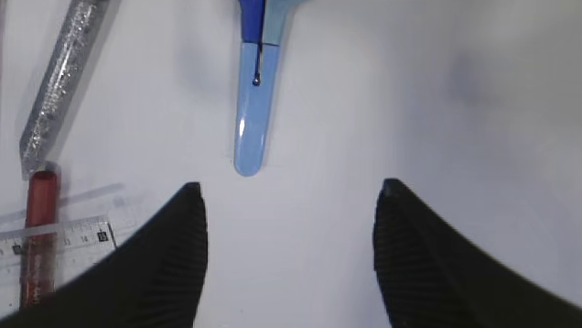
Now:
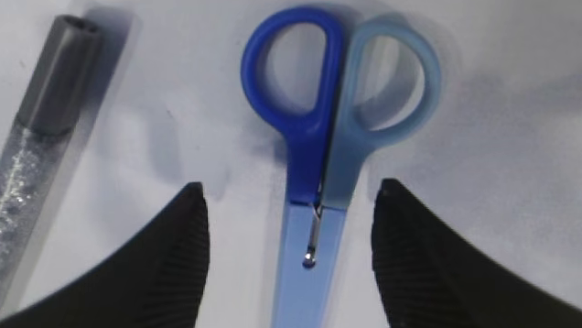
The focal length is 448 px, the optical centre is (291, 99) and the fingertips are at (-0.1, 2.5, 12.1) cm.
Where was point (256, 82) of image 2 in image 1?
out of view
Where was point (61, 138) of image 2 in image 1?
out of view
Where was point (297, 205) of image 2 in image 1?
[247, 42]
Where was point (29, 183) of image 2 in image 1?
[86, 25]
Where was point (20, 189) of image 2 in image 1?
[80, 28]
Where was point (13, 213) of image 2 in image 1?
[76, 44]
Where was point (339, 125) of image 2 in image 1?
out of view
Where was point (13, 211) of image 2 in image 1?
[76, 43]
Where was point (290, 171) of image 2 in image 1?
[242, 22]
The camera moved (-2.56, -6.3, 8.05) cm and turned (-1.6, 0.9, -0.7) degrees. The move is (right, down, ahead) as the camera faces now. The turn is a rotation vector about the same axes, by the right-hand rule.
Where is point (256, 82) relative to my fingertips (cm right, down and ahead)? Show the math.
Match in image 1: out of view, so can't triangulate
Estimated depth: about 12.3 cm
Right of the camera = (x - centre x) * depth / focal length = (256 - 291) * 12.3 / 448 = -1.0 cm
Down from the camera = (y - centre y) * depth / focal length = (82 - 99) * 12.3 / 448 = -0.5 cm
From the fingertips = (right, down, depth) - fingertips = (-1.0, -0.5, 12.3) - (-0.1, 2.5, 12.1) = (-0.9, -3.0, 0.2) cm
If I closed now, would that point be between the fingertips? no
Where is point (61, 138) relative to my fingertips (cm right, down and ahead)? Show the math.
Match in image 1: out of view, so can't triangulate
Estimated depth: about 12.2 cm
Right of the camera = (x - centre x) * depth / focal length = (61 - 291) * 12.2 / 448 = -6.3 cm
Down from the camera = (y - centre y) * depth / focal length = (138 - 99) * 12.2 / 448 = 1.1 cm
From the fingertips = (right, down, depth) - fingertips = (-6.3, 1.1, 12.2) - (-0.1, 2.5, 12.1) = (-6.2, -1.4, 0.1) cm
If I closed now, would that point be between the fingertips? no
